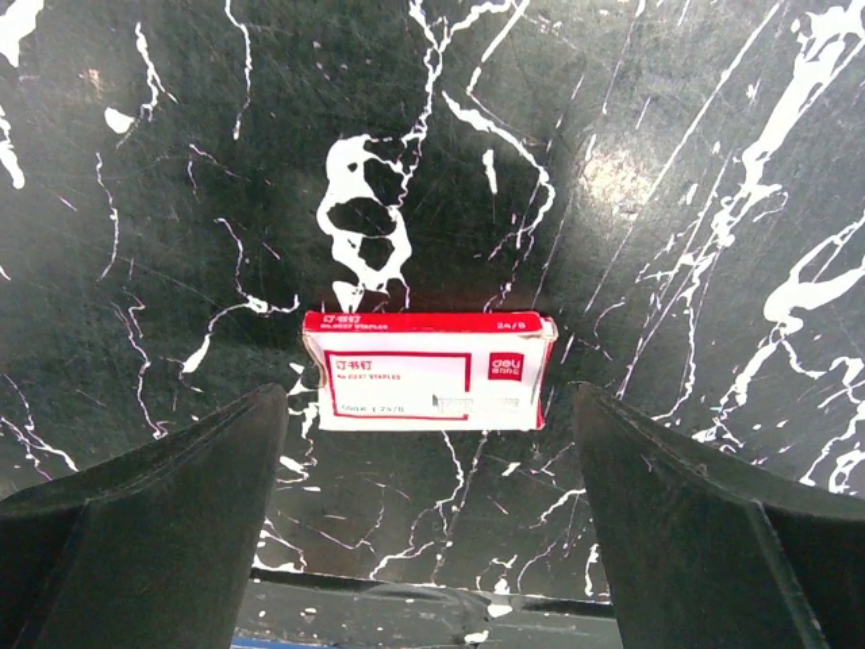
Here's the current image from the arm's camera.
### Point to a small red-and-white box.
<426, 372>

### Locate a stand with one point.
Stand not found

